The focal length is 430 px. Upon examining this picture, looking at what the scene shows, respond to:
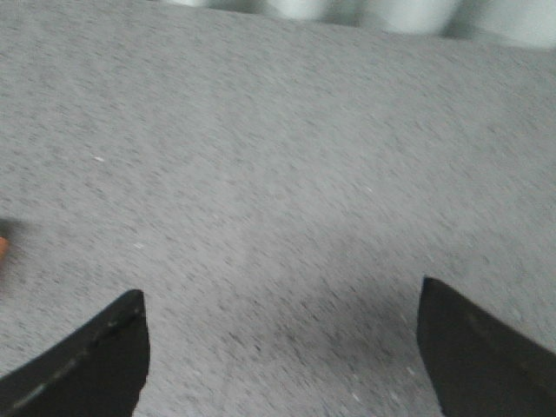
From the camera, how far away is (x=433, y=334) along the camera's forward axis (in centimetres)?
10.4

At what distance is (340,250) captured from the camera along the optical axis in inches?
14.21

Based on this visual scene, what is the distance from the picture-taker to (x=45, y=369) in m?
0.077

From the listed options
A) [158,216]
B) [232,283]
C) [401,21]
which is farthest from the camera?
[401,21]

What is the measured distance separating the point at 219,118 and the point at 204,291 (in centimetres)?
16.7

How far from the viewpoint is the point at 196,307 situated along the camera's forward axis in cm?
33.8

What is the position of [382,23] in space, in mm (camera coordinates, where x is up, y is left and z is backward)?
(194, -119, -476)

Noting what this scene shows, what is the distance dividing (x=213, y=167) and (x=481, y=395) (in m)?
0.329

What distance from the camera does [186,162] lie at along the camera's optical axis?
0.392 metres

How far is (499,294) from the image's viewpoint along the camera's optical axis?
349mm

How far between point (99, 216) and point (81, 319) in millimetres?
85

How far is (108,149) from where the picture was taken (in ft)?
1.297

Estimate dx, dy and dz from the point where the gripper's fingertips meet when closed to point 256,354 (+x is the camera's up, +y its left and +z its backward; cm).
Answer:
(-8.7, 1.7, -20.9)

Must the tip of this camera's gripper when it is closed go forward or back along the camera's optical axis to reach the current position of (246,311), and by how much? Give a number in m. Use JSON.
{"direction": "forward", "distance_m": 0.222}

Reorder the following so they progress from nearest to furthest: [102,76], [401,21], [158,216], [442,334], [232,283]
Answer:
[442,334] < [232,283] < [158,216] < [102,76] < [401,21]

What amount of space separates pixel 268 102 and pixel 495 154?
221mm

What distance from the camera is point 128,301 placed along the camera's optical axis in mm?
103

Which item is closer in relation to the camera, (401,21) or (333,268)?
(333,268)

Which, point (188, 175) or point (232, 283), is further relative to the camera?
point (188, 175)

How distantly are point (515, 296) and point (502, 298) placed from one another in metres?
0.011

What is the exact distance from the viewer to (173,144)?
1.311ft

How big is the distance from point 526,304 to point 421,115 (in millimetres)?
190

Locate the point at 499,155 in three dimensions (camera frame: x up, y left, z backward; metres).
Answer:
(0.041, -0.210, -0.403)

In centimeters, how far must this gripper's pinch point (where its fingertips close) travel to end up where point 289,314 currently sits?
23.0

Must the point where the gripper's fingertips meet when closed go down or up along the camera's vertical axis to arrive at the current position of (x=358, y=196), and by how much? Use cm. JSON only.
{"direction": "up", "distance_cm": 3.3}

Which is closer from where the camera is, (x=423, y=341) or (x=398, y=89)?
(x=423, y=341)

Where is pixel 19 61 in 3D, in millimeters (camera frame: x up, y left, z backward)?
(138, 258, -435)
